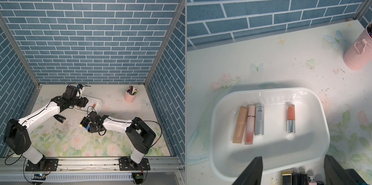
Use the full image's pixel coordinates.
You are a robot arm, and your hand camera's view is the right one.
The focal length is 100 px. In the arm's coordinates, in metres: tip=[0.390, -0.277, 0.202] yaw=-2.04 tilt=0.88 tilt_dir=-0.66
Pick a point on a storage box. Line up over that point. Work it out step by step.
Storage box: pixel (324, 118)
Where the gripper would land: (277, 149)
Error right in the image ≈ 0.105 m
Error up in the image ≈ 0.065 m
Image right, in the arm's axes = (cos(yaw), sin(yaw)) = (cos(-2.04), sin(-2.04)) = (-0.452, -0.892)
Image up, in the arm's axes = (-sin(yaw), cos(yaw)) = (0.892, -0.452)
Move = error right × image right + error up × image up = 0.105 × (-0.452, -0.892) + 0.065 × (0.892, -0.452) = (0.011, -0.123) m
Target = tip + move = (0.390, -0.277) + (0.011, -0.123) = (0.401, -0.400) m
Length of the move = √(0.011² + (-0.123)²) = 0.123 m
Lined up already (within 0.02 m)? 0.123 ≥ 0.02, so no
